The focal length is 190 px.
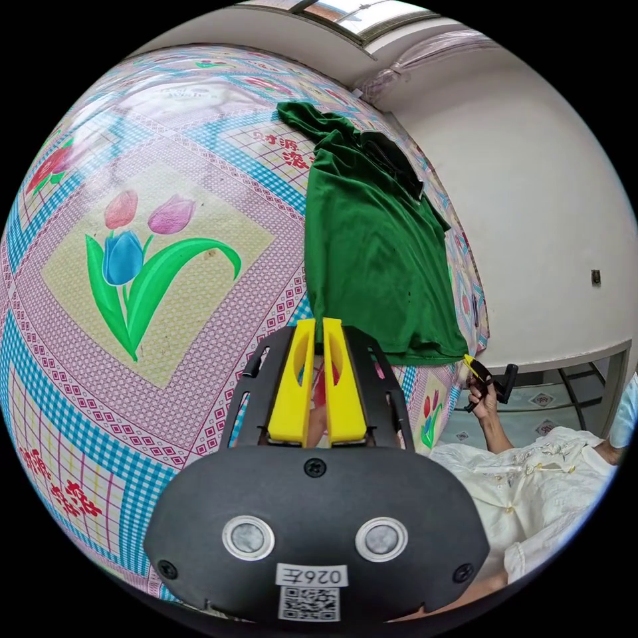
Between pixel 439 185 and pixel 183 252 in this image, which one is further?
pixel 439 185

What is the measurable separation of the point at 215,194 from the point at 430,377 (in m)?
0.491

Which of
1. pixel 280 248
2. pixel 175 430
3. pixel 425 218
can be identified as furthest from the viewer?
pixel 425 218

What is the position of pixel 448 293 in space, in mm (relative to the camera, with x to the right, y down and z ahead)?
(389, -91, 488)

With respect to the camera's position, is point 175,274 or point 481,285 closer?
point 175,274

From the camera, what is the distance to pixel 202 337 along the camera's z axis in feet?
0.442

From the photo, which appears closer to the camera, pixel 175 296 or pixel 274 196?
pixel 175 296

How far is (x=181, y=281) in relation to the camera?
0.129 meters

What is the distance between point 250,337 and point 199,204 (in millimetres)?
146

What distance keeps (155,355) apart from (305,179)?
0.949 feet

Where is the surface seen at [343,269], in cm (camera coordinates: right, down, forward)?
(3.0, -7.1, 24.0)

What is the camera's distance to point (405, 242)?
0.355 m

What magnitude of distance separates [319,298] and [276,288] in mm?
46

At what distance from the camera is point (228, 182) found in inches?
6.36

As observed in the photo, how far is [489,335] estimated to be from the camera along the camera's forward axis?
104.9 cm

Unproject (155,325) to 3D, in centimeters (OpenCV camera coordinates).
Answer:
(-12.9, 0.2, 11.3)

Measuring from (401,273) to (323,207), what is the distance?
0.184m

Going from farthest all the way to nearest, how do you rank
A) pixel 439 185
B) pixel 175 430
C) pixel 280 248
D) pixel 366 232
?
pixel 439 185
pixel 366 232
pixel 280 248
pixel 175 430

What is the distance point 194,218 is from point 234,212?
0.043m

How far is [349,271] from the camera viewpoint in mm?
246

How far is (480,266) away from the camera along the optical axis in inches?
41.00

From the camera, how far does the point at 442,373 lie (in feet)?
1.390

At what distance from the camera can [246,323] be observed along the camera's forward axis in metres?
0.159
